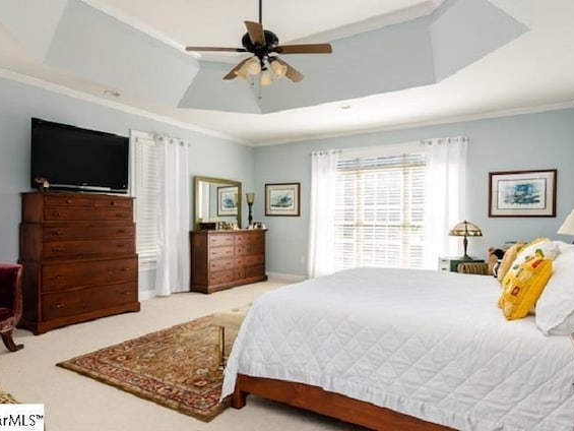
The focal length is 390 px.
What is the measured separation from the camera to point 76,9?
3441mm

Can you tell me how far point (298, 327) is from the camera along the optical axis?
7.35 ft

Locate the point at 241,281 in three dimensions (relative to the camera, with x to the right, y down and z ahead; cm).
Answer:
(-77, 111, 657)

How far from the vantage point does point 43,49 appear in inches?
140

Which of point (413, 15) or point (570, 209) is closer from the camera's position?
point (413, 15)

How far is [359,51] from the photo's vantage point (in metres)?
4.18

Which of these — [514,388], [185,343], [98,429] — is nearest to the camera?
[514,388]

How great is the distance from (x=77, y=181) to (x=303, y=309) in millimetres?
3469

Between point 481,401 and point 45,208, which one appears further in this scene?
point 45,208

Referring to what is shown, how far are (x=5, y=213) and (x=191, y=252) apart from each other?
2598 mm

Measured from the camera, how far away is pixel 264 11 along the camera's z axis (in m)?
3.63

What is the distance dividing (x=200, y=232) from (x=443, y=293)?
4187 mm

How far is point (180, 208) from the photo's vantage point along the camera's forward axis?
5.93m

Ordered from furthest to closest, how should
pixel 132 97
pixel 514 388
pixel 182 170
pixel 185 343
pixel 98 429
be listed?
pixel 182 170 → pixel 132 97 → pixel 185 343 → pixel 98 429 → pixel 514 388

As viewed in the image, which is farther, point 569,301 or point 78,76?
point 78,76

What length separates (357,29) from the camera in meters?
4.00

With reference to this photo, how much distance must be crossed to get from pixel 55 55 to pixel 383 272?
3.66m

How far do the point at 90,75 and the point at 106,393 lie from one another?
10.2 feet

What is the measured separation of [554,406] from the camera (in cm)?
159

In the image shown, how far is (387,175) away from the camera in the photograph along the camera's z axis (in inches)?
244

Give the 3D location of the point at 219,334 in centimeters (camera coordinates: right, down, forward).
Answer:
(-51, 90, 293)

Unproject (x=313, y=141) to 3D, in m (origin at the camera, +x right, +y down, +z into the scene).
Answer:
(0.47, -1.31, 6.90)

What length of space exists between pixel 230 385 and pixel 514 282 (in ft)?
5.61
